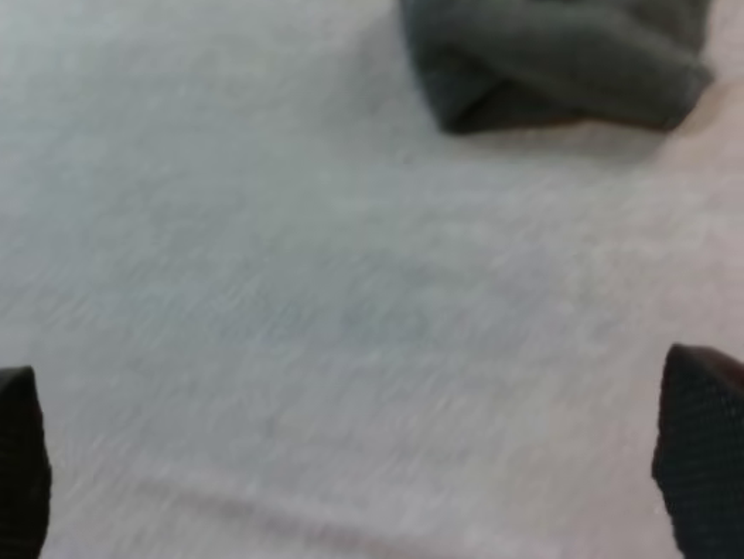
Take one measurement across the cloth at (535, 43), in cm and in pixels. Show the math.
Real size ≈ 17.3 cm
Edges: (418, 71), (708, 2)
Size in the image = √((708 − 418)² + (71 − 2)²) = 298 px
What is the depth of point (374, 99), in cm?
54.8
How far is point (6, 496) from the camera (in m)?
0.093
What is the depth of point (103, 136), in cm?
60.4
